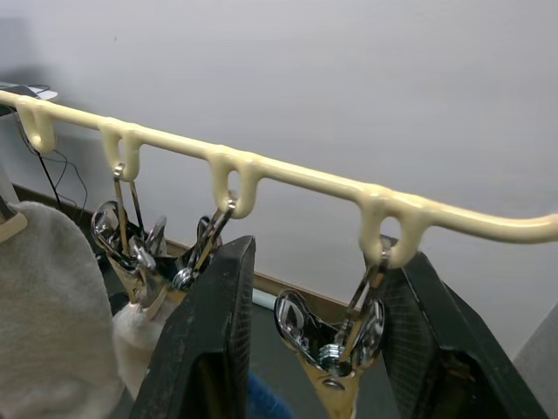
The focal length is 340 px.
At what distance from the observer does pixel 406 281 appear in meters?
0.072

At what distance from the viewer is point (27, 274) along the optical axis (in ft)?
0.457

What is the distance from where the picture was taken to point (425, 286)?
0.070 m

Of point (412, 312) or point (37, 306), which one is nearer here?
point (412, 312)

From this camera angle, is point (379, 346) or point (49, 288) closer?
point (379, 346)

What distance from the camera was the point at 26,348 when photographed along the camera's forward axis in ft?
0.468

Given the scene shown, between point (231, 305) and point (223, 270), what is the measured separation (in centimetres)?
1.2

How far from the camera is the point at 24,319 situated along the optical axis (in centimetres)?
14.1

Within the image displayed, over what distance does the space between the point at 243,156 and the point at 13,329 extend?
0.130 m

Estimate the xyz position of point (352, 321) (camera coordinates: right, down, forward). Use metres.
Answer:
(0.017, 0.027, 0.080)

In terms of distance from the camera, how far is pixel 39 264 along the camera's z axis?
143 mm

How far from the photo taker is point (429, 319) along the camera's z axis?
65 mm

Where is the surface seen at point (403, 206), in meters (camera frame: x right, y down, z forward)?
(0.026, 0.000, 0.071)

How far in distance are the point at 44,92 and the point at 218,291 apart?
1.153m

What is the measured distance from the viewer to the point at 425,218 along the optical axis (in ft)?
0.231

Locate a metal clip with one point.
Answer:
(336, 335)
